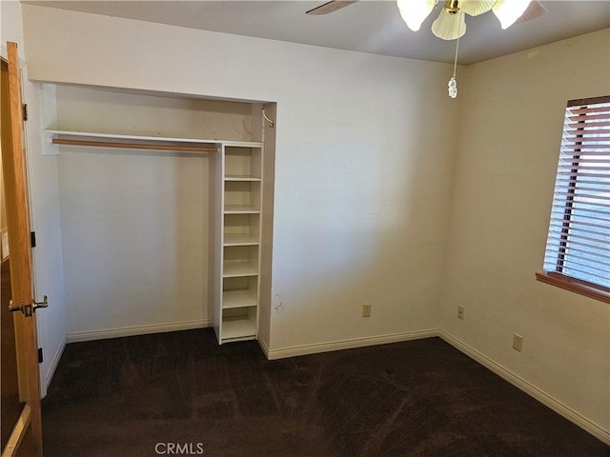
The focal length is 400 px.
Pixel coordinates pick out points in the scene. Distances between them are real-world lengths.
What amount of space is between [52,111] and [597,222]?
388 centimetres

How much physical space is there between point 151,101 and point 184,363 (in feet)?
7.12

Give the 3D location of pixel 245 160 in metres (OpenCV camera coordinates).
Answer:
(-0.55, -0.62, 3.68)

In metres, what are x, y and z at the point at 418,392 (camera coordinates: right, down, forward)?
(0.82, 1.19, 2.91)

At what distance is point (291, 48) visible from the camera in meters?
2.98

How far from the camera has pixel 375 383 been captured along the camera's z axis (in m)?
3.02

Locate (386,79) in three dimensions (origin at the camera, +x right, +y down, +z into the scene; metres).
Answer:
(0.66, -1.22, 3.28)

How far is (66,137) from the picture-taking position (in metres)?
3.14

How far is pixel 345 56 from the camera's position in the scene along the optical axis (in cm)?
312

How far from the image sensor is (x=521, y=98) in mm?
2980

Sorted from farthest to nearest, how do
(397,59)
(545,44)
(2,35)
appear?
(397,59), (545,44), (2,35)

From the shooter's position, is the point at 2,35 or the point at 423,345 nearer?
the point at 2,35

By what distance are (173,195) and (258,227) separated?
0.82 m

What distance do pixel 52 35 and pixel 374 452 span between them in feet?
10.3

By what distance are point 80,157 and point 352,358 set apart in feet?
9.07

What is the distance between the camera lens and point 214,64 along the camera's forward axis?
2.83 metres

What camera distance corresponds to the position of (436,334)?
3885mm

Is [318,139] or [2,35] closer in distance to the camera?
[2,35]

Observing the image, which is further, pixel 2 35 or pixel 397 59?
pixel 397 59

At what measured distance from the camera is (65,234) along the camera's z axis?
329 cm

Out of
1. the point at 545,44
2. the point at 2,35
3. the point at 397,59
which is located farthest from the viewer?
the point at 397,59

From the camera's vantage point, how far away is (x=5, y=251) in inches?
177

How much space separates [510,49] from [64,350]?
164 inches
